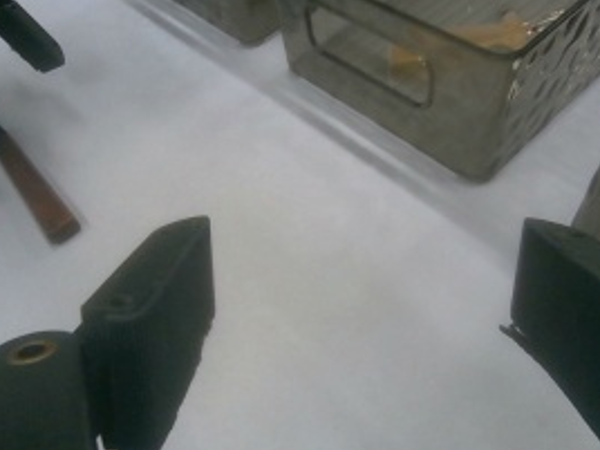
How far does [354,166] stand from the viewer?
25.7cm

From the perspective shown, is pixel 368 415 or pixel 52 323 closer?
pixel 368 415

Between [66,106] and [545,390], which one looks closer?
[545,390]

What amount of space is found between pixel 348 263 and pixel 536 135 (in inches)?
4.88

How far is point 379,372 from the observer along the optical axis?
0.19 m

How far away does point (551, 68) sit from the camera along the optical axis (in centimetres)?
20.7

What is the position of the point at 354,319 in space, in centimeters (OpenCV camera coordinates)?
(2.4, 4.0, 20.8)

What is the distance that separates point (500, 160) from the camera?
0.23 metres

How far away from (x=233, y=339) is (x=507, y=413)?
11.2 centimetres

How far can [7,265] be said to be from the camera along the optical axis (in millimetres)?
253

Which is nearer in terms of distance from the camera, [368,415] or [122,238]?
[368,415]

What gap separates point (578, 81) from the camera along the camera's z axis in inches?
9.55

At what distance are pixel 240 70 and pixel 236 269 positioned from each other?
149mm

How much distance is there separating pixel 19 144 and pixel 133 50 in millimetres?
102

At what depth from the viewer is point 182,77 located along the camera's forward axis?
1.056 ft

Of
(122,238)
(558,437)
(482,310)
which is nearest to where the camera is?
(558,437)

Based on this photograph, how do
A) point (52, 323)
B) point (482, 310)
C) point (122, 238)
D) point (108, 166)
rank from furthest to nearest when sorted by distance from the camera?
point (108, 166) → point (122, 238) → point (52, 323) → point (482, 310)

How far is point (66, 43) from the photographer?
363 mm

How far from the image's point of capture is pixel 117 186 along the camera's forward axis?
0.895 ft

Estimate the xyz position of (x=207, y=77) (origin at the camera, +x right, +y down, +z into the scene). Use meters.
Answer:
(-0.060, -0.097, 0.318)

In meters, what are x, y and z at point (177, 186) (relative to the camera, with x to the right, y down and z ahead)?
(-0.066, -0.021, 0.266)

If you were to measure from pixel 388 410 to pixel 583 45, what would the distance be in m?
0.18

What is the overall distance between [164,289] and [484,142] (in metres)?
0.18
